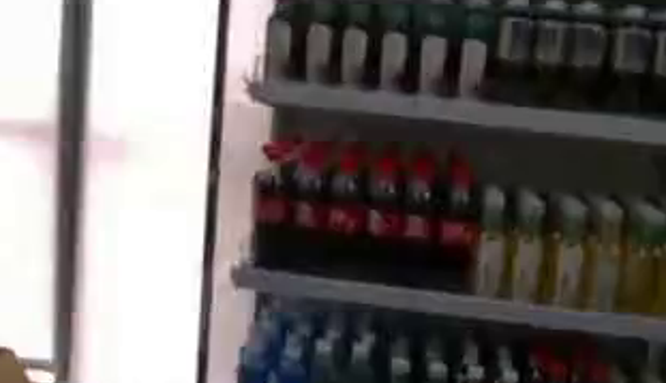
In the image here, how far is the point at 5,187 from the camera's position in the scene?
2.159 metres

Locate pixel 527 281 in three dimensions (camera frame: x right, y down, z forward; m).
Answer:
(0.368, 0.170, 1.312)

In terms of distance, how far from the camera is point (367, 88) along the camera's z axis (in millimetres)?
1361

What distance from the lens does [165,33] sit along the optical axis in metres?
2.020

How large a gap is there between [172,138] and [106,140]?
202 mm

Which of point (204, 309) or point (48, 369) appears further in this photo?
point (48, 369)

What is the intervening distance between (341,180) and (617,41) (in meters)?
0.564

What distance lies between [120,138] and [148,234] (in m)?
0.290

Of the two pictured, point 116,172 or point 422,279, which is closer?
point 422,279

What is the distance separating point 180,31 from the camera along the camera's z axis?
2.012 m

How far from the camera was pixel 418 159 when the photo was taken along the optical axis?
145.1cm

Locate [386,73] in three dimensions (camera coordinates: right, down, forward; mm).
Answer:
(102, -219, 1341)

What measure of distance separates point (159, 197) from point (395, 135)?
2.603 ft

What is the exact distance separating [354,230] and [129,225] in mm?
993

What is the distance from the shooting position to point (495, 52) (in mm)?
1315

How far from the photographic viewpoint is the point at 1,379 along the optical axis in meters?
1.964

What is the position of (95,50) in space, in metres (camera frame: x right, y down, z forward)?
(-0.673, -0.398, 2.059)

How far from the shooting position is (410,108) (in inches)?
51.40

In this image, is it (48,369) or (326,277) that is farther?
(48,369)

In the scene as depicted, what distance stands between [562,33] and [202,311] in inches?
32.71

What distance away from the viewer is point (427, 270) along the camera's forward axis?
4.445ft
